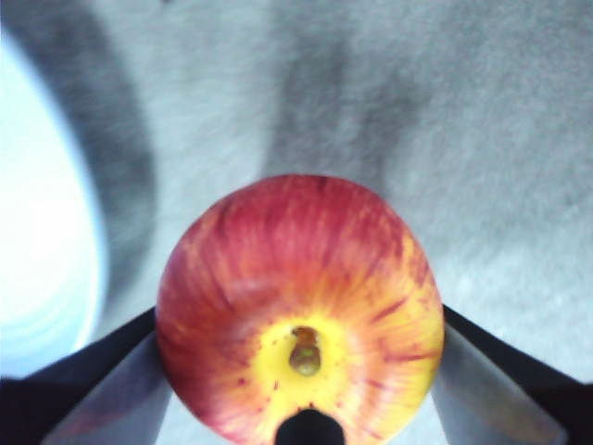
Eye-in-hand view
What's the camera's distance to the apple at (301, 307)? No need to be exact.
about 0.08 m
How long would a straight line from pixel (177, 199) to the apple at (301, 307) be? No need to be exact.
about 0.10 m
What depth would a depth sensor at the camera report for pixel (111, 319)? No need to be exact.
about 0.19 m
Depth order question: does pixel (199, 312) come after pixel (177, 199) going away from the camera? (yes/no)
no
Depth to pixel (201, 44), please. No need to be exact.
about 0.14 m
